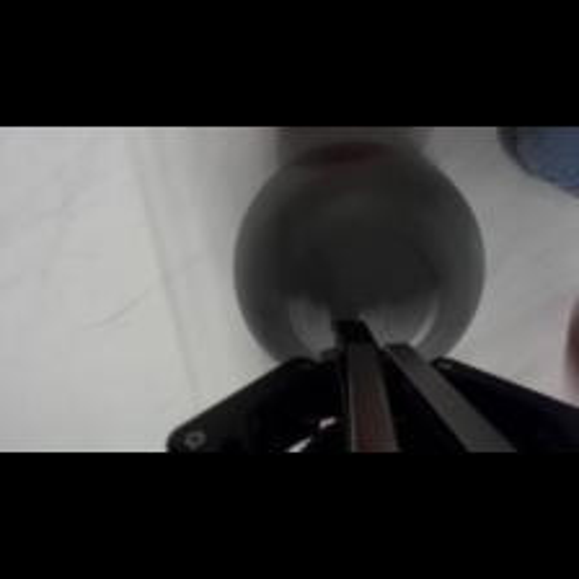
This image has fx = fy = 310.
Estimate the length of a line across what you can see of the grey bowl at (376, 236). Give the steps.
Real size ≈ 14.8 cm
Opposite edges: (235, 254), (481, 250)
Size in the image = √((481 - 235)² + (254 - 250)²) = 246 px
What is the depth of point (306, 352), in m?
0.183
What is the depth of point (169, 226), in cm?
23.1
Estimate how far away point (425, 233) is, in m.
0.168
